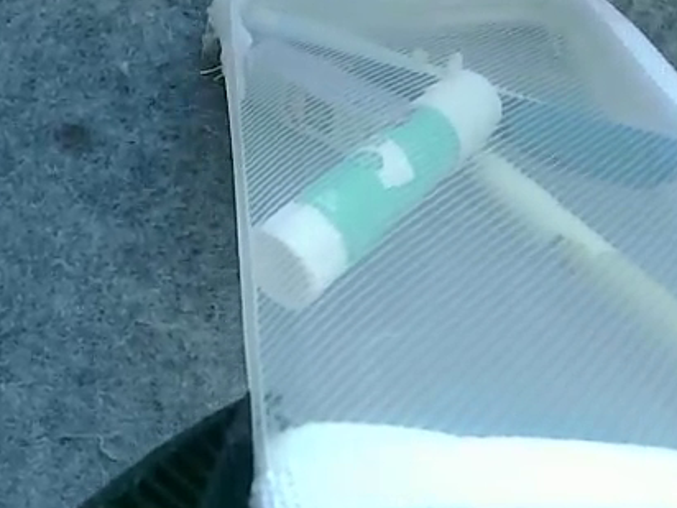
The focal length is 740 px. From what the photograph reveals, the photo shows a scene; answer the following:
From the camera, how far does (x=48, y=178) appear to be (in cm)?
25.5

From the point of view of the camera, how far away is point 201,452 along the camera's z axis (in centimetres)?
11.6

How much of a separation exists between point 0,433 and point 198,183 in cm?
10.8

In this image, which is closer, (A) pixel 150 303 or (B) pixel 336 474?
(B) pixel 336 474

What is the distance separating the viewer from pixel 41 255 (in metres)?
0.250

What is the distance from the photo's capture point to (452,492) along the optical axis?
9.8cm

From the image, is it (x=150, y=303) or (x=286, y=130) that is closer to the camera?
(x=286, y=130)

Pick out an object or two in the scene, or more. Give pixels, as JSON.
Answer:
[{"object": "pale stick", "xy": [574, 244]}, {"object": "blue pen", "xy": [598, 145]}]

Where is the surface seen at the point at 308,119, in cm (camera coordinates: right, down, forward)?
(-0.9, -4.1, 22.9)

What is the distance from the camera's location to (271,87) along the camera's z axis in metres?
0.238

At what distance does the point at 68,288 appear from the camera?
0.815ft

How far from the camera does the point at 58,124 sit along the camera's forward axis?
258 mm

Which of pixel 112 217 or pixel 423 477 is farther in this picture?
pixel 112 217

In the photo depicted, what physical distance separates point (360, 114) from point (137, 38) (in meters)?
0.091

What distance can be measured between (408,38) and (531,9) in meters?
0.042

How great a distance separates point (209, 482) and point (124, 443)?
144 millimetres

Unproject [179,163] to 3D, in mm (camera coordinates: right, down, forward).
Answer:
(-55, -31, 256)

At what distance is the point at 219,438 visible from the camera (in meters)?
0.120
